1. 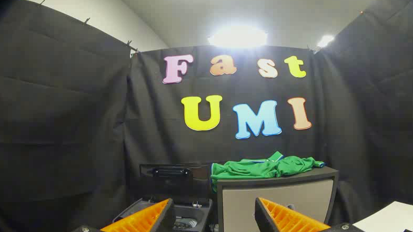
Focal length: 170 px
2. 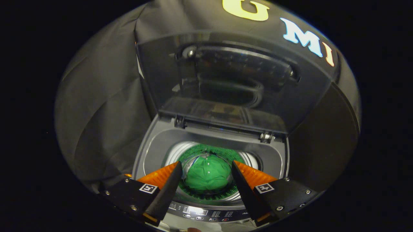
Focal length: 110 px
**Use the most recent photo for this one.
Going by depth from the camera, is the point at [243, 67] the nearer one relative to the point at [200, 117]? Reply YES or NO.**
YES

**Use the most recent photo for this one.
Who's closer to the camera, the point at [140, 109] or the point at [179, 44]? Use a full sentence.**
In the depth comparison of the point at [140, 109] and the point at [179, 44], the closer one is the point at [179, 44].

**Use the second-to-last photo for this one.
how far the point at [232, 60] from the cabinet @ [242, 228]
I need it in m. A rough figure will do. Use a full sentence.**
The estimated distance from the cabinet @ [242, 228] to the point at [232, 60] is 1.5 meters.

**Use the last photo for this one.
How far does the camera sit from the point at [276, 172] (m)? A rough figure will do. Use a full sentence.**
Measured from the camera, the point at [276, 172] is 0.2 meters away.

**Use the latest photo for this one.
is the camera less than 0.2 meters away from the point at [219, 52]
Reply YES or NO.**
YES

